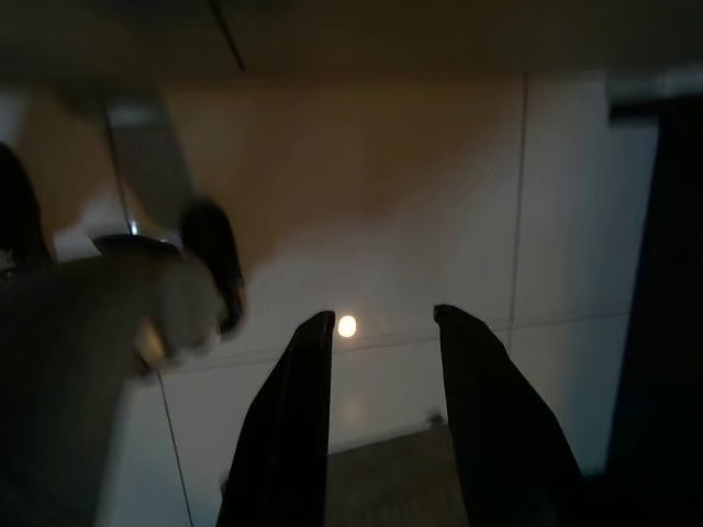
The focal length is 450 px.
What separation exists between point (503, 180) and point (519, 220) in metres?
0.06

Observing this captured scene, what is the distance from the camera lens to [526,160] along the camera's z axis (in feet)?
2.03

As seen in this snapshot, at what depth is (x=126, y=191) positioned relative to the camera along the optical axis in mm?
556

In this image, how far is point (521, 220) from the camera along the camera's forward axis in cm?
64.0

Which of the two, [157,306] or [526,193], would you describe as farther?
[526,193]

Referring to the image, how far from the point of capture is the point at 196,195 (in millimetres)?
570

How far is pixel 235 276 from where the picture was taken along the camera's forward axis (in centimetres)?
53.8

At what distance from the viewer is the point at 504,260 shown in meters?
0.65

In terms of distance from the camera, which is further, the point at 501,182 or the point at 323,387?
the point at 501,182

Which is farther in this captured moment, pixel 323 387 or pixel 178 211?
pixel 178 211

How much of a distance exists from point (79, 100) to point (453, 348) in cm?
58.6

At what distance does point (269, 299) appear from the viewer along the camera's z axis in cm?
61.9

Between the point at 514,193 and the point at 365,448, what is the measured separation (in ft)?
1.46

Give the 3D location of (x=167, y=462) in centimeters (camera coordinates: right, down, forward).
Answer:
(-27.3, 30.6, 66.3)

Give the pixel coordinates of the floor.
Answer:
(439, 220)

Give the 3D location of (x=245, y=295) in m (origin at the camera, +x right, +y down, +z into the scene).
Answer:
(-0.145, 0.053, 0.614)

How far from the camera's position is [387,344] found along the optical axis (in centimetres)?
66.2

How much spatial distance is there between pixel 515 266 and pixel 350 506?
1.500 feet
